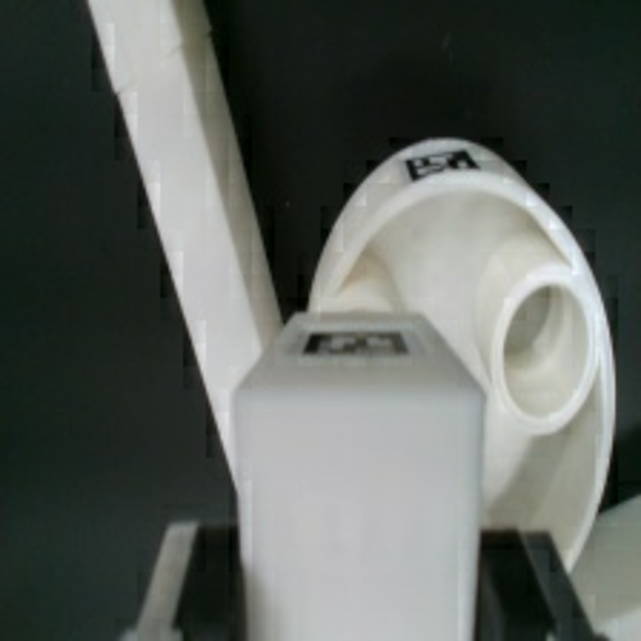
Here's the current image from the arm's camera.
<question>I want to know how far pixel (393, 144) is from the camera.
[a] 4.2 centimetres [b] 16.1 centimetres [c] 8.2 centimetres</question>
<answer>[b]</answer>
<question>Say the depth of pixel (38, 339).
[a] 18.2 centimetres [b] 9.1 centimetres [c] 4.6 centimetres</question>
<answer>[a]</answer>
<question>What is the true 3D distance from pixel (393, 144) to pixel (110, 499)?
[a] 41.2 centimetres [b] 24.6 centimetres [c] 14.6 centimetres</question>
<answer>[c]</answer>
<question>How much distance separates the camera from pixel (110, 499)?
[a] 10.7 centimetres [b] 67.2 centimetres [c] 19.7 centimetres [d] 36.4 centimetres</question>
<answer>[c]</answer>
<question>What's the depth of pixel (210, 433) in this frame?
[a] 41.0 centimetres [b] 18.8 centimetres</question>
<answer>[b]</answer>
